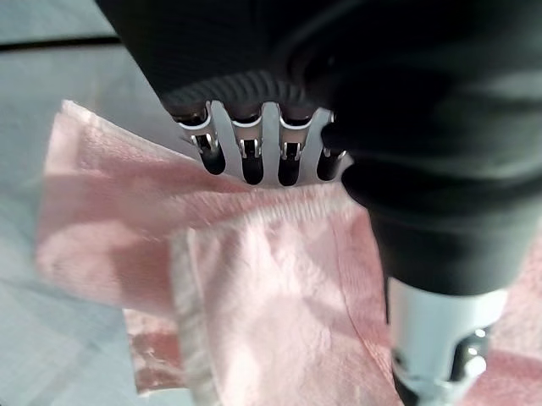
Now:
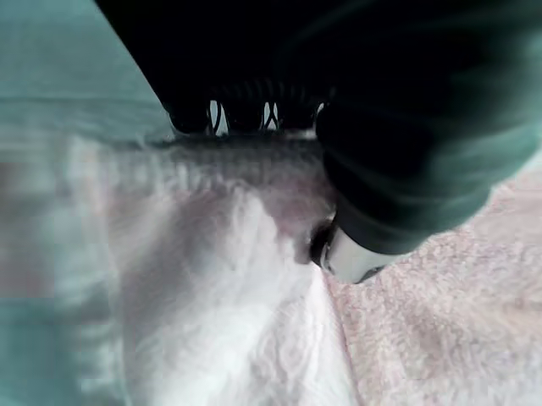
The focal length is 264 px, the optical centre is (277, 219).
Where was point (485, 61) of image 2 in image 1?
on the gripper
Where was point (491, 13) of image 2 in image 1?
on the gripper
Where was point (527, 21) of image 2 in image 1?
on the gripper
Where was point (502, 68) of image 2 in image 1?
on the gripper
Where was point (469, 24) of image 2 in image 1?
on the gripper
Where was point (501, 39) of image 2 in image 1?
on the gripper
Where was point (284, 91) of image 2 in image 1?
on the gripper
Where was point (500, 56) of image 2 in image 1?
on the gripper
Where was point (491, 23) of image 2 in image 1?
on the gripper
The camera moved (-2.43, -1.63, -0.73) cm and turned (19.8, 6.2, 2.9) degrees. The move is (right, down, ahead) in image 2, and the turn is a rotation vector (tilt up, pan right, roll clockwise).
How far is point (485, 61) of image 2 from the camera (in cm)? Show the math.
Same point in image 1: it moves with the camera, so can't triangulate
Depth by eye ≈ 4.0 cm
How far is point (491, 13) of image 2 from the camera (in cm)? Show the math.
Same point in image 1: it moves with the camera, so can't triangulate
Depth by eye ≈ 3.5 cm
